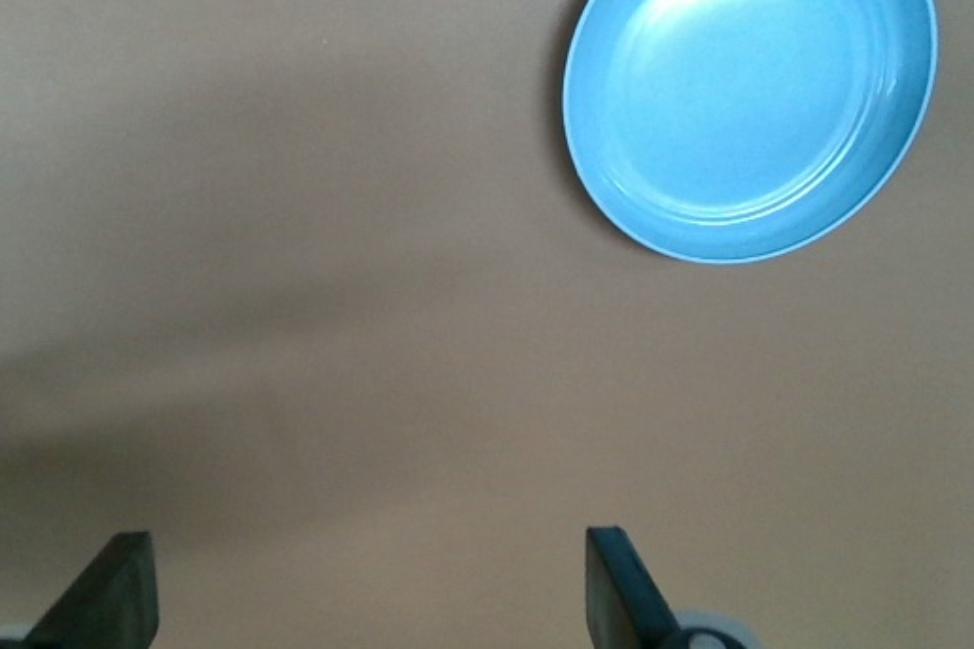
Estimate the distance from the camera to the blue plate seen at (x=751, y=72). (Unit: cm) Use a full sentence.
The distance between the camera and the blue plate comes out to 40.2 cm.
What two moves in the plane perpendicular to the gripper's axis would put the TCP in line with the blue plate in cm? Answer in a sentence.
The in-plane displacement between the gripper axis and the blue plate amounts to 19.6 cm right and 14.2 cm up.
